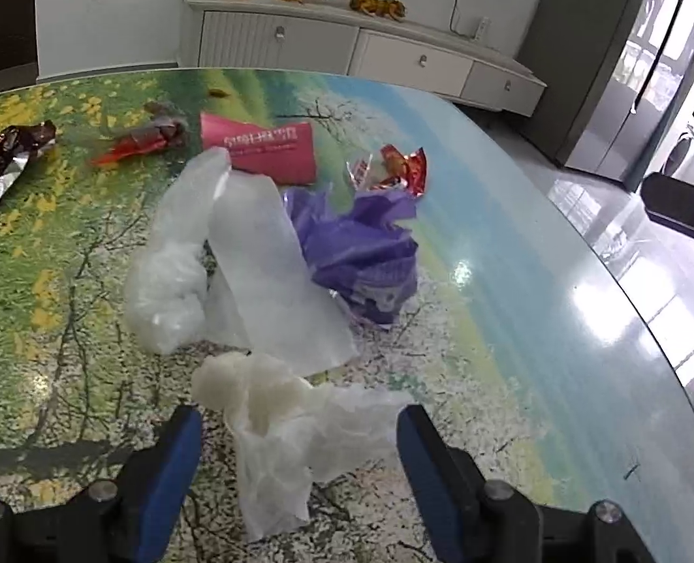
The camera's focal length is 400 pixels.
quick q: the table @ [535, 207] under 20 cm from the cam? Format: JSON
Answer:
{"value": false}
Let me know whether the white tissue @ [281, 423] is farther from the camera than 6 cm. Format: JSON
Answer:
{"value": true}
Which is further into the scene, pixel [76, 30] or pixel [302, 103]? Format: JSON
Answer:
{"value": "pixel [76, 30]"}
